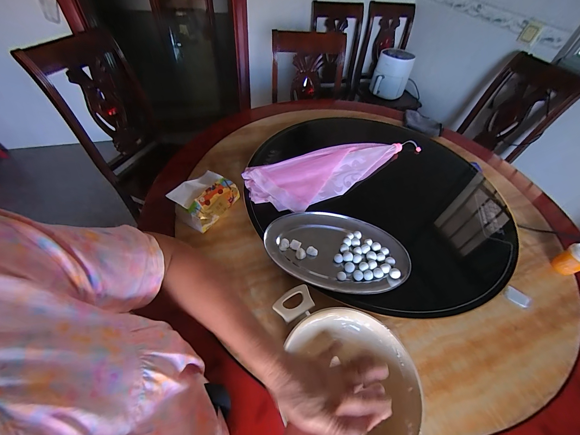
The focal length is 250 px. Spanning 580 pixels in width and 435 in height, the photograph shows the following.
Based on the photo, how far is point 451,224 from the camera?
1.958m

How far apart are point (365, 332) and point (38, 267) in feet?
1.580

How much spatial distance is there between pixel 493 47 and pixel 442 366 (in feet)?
5.772

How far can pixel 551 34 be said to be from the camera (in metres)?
1.125

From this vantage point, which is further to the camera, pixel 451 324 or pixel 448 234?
pixel 448 234

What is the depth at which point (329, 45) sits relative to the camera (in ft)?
3.975

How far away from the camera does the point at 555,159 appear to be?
3.914 feet

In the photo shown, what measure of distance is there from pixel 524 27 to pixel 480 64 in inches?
11.74

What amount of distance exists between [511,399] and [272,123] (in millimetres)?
1014

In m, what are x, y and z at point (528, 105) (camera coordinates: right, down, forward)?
(1.164, -0.550, 1.237)

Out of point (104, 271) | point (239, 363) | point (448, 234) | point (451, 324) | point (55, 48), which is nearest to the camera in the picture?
point (104, 271)

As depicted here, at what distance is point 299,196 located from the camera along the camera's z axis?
2.186ft

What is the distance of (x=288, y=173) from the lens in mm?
701

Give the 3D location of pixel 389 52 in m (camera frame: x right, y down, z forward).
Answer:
(0.667, -1.106, 1.698)

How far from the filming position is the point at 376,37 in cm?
181.9

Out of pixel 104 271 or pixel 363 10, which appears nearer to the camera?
pixel 104 271

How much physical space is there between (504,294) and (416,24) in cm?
193.7

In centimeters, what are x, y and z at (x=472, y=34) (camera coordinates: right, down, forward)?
(107.9, -108.1, 149.3)

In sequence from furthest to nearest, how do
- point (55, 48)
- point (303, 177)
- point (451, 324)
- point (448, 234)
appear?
point (448, 234)
point (55, 48)
point (303, 177)
point (451, 324)

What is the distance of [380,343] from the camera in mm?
467

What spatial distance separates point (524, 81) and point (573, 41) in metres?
0.198

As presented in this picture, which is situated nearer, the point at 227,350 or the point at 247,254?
the point at 227,350

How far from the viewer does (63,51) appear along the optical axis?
38.19 inches
